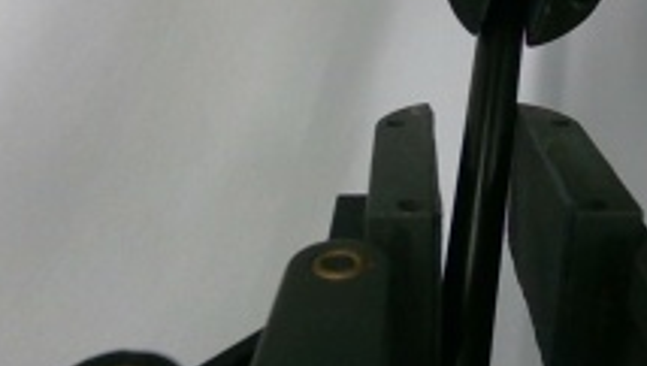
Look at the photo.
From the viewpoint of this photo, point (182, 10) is 19.7cm away.
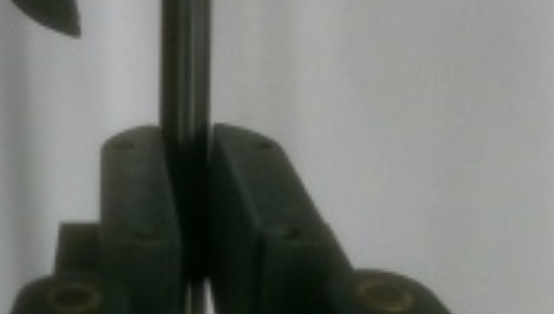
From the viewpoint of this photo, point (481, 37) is 21.9cm away.
